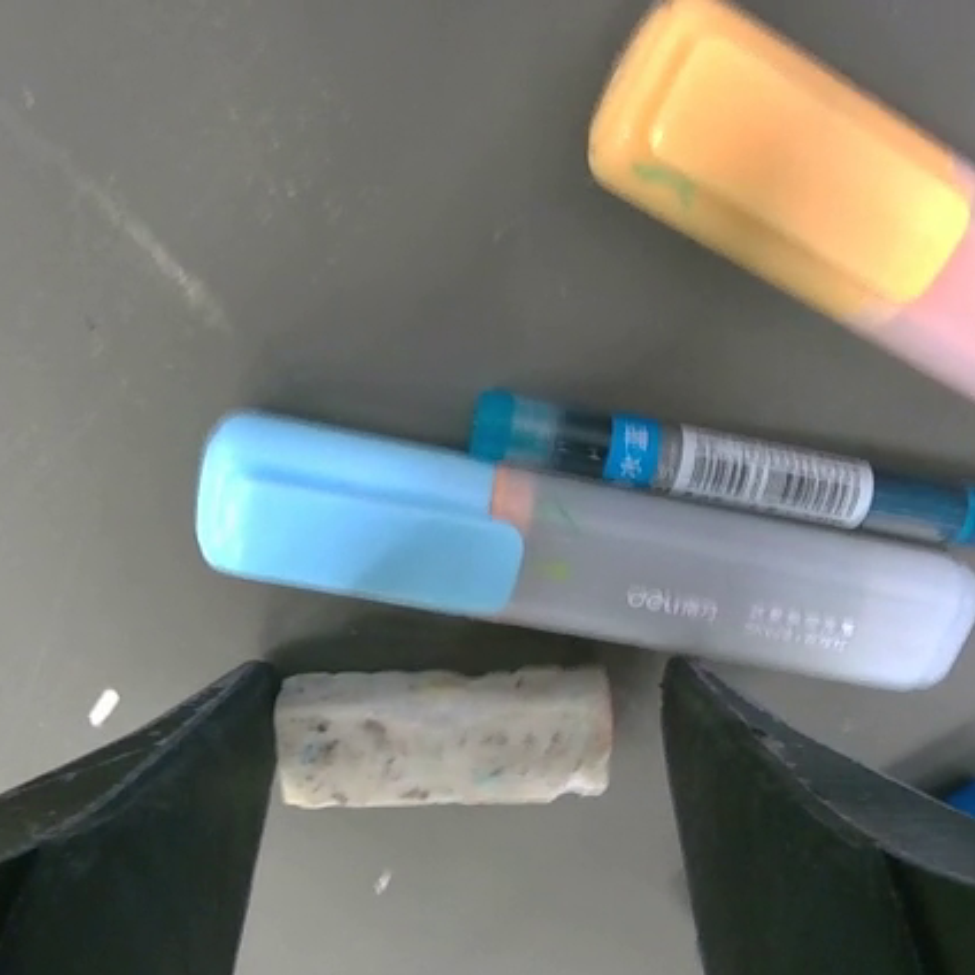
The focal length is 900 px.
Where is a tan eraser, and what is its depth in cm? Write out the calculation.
Pixel: (396, 736)
Edges: (442, 672), (446, 804)
Apparent size = sqrt((446 - 442)^2 + (804 - 672)^2) = 132 px
Physical size ≈ 2.2 cm
Depth = focal length * physical size / apparent size = 900 * 2.2 / 132 = 15.0 cm
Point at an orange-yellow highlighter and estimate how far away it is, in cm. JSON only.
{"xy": [725, 132], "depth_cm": 10.4}
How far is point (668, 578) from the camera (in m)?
0.132
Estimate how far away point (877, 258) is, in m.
0.110
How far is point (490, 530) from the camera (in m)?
0.124
